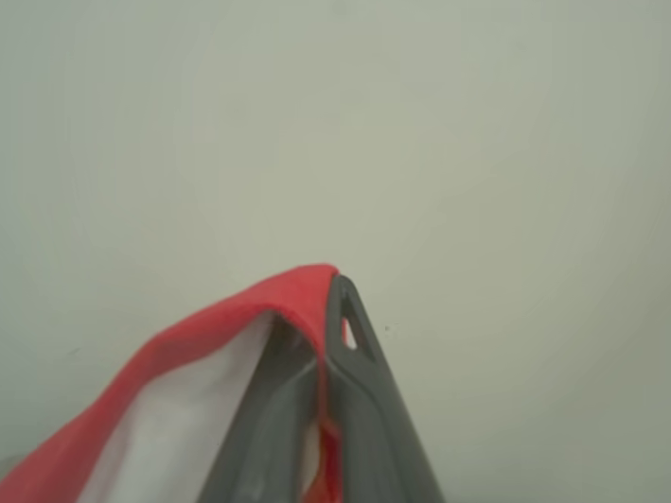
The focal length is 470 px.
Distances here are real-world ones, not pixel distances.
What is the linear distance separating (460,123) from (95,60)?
372 mm

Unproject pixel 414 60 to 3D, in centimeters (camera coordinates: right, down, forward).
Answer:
(7.9, -19.3, 47.0)

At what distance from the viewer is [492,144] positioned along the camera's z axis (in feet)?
1.659

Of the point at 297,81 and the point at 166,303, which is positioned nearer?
the point at 297,81

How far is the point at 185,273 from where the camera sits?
53.7 cm

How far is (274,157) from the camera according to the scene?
50.0 centimetres

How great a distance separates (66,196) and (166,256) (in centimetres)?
11.9

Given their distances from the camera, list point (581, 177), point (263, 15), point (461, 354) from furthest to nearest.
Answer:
point (461, 354) → point (581, 177) → point (263, 15)

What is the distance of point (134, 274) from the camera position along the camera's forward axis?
1.744 feet

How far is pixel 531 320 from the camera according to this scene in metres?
0.600

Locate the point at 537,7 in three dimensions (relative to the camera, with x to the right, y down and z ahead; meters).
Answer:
(0.197, -0.239, 0.453)

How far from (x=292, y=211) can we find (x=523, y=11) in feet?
1.011

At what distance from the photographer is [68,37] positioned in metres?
0.440

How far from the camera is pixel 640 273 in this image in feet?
1.912

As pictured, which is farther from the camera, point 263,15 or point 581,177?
point 581,177

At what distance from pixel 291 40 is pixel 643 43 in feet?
1.177

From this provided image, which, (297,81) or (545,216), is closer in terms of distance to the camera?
(297,81)

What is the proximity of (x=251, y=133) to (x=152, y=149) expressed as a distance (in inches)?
4.09

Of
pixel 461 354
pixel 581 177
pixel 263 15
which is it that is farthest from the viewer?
pixel 461 354

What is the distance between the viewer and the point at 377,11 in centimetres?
45.3

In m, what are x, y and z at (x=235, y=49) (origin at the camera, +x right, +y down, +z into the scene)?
(-0.098, -0.197, 0.457)

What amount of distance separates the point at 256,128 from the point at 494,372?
1.469 ft

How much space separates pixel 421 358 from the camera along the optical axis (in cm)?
60.8
